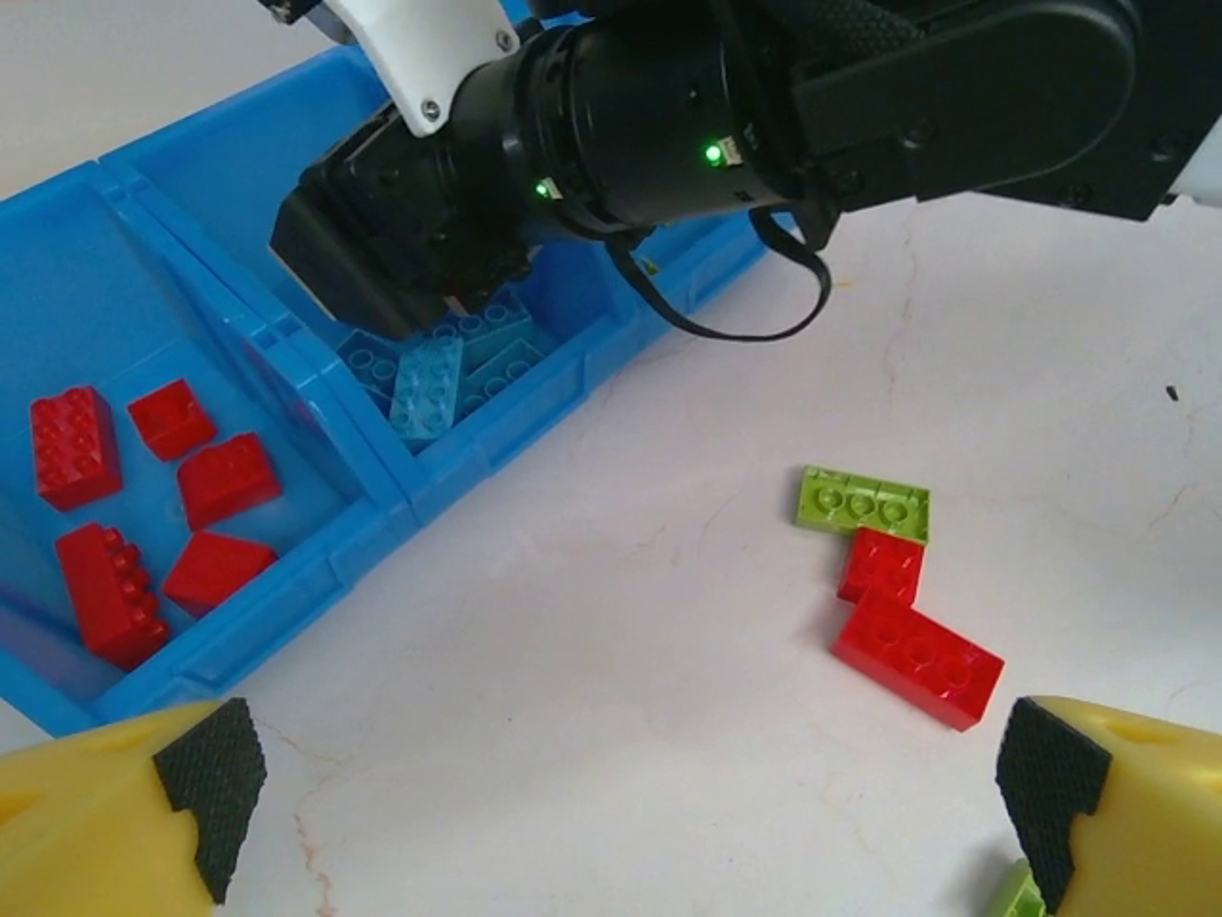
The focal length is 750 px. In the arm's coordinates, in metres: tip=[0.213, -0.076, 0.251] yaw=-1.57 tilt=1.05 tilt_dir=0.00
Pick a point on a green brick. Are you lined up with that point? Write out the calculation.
Green brick: pixel (863, 501)
Going straight down, the gripper lands at: (626, 896)
Error right in the picture ≈ 0.122 m
Error up in the picture ≈ 0.173 m
Picture right, in the arm's axes = (cos(yaw), sin(yaw)) = (cos(-1.57), sin(-1.57)) = (0.001, -1.000)
Picture up, in the arm's axes = (-sin(yaw), cos(yaw)) = (1.000, 0.001)
Move = error right × picture right + error up × picture up = 0.122 × (0.001, -1.000) + 0.173 × (1.000, 0.001) = (0.173, -0.122) m
Target = tip + move = (0.213, -0.076) + (0.173, -0.122) = (0.386, -0.198) m
Distance to move = √(0.173² + (-0.122)²) = 0.212 m
Lined up (within 0.02 m)? 0.212 ≥ 0.02, so no
